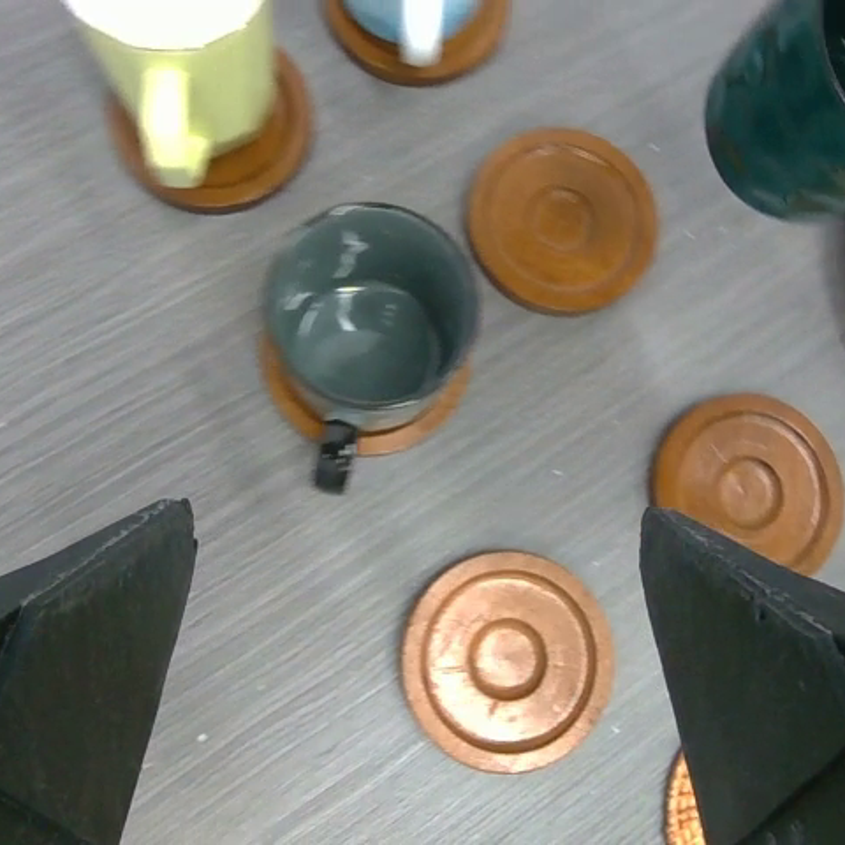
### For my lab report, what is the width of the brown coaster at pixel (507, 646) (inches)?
4.2

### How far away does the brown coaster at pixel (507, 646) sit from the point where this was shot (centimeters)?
39.0

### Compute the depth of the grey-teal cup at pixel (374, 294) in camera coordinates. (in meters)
0.397

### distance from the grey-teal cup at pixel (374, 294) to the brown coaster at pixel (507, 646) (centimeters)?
19.4

